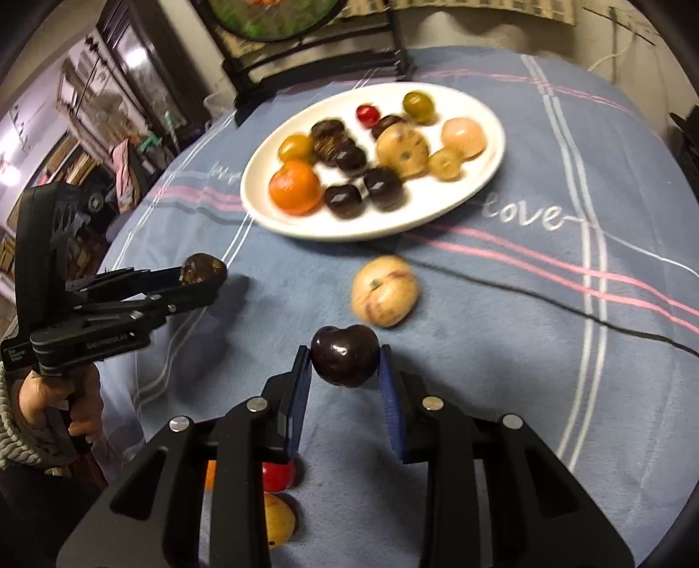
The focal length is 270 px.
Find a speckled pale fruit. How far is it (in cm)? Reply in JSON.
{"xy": [384, 289], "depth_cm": 14.7}
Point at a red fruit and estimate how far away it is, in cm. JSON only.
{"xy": [367, 115], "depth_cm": 25.3}
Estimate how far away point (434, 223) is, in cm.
18.8
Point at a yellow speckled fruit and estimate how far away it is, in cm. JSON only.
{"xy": [273, 507], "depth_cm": 10.6}
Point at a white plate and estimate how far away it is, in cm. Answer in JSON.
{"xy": [423, 196], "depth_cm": 19.7}
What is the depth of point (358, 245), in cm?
20.2
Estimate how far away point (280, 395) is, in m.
0.082
